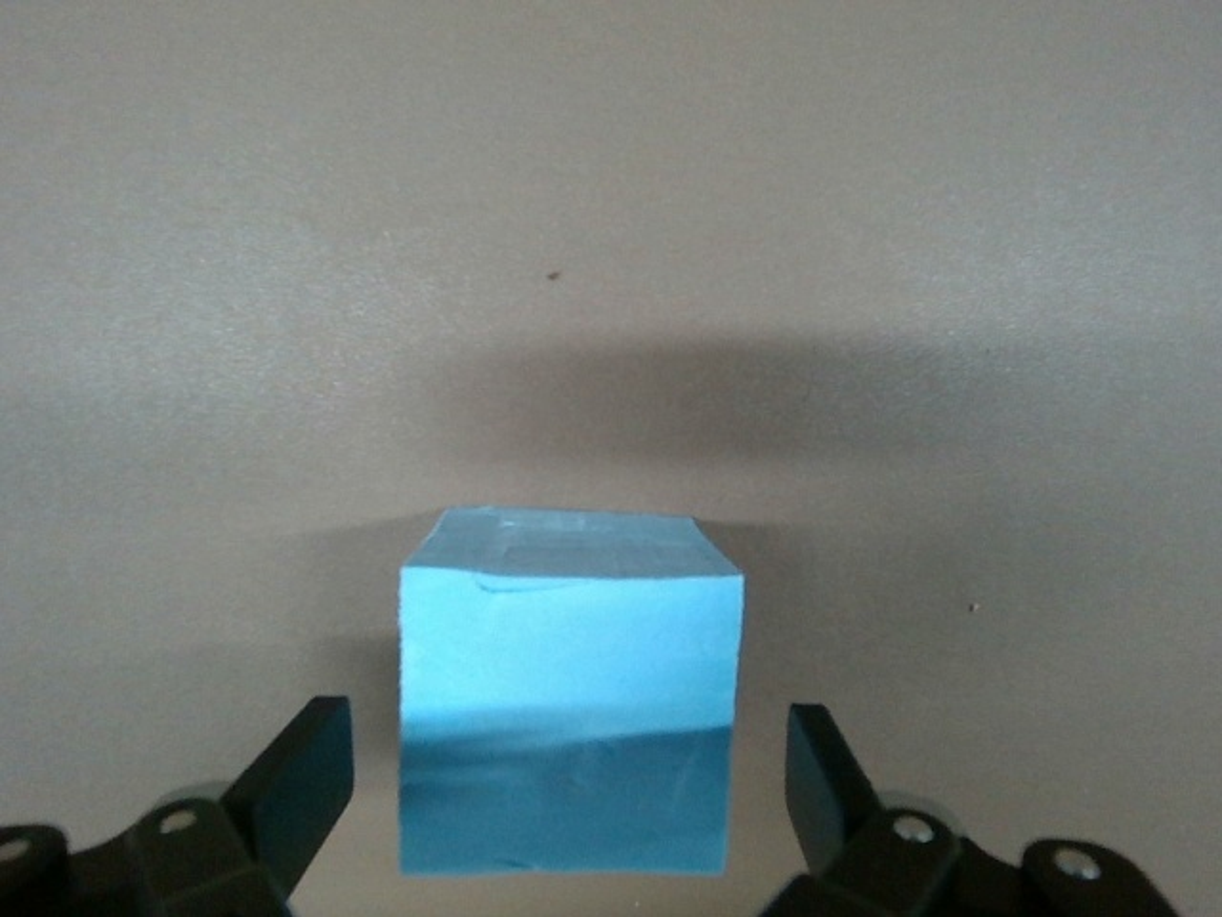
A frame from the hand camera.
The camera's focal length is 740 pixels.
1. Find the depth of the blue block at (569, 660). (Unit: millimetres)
123
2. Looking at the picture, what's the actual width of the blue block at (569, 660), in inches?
2.2
